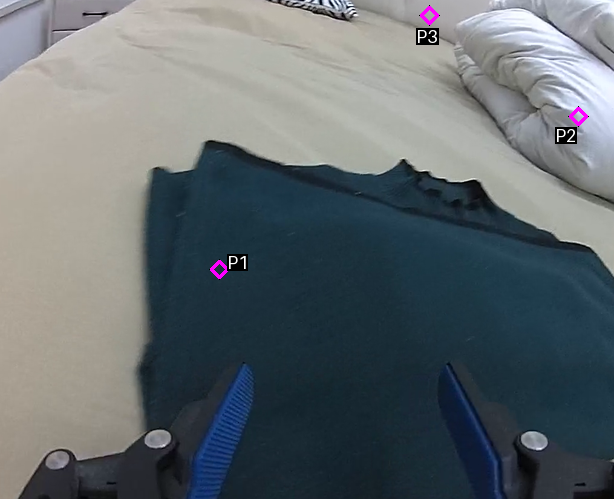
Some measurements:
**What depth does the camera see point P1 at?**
18.7 cm

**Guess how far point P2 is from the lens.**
46.3 cm

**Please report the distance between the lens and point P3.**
136.6 cm

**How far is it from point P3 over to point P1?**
169.5 cm

